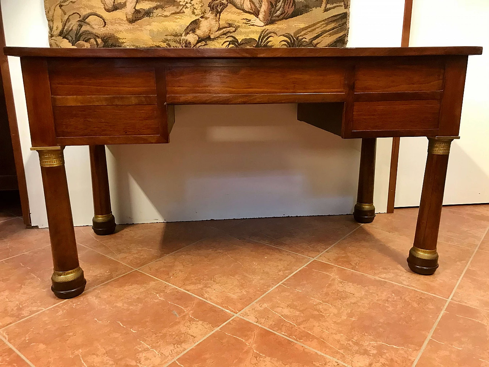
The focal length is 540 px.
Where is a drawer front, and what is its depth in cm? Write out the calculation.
Position in the image: (251, 82)
Opposite edges: (167, 85), (344, 81)
Apparent size = sqrt((344 - 167)^2 + (85 - 81)^2) = 177 px
Real size: about 57.4 cm
Depth = focal length * real size / apparent size = 540 * 57.4 / 177 = 175.1 cm
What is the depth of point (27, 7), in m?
2.22
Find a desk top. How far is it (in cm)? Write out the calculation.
Position in the image: (233, 52)
Opposite edges: (7, 52), (480, 52)
Apparent size = 480 - 7 = 473 px
Real size: about 149.4 cm
Depth = focal length * real size / apparent size = 540 * 149.4 / 473 = 170.6 cm
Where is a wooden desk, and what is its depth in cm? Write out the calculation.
Position in the image: (237, 78)
Opposite edges: (32, 125), (460, 105)
Apparent size = sqrt((460 - 32)^2 + (125 - 105)^2) = 428 px
Real size: about 139.0 cm
Depth = focal length * real size / apparent size = 540 * 139.0 / 428 = 175.4 cm
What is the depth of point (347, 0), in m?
2.33
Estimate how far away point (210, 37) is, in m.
2.27
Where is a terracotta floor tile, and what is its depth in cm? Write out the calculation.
Position in the image: (227, 270)
Opposite edges: (143, 270), (307, 260)
Apparent size = sqrt((307 - 143)^2 + (270 - 260)^2) = 164 px
Real size: about 61.3 cm
Depth = focal length * real size / apparent size = 540 * 61.3 / 164 = 201.8 cm
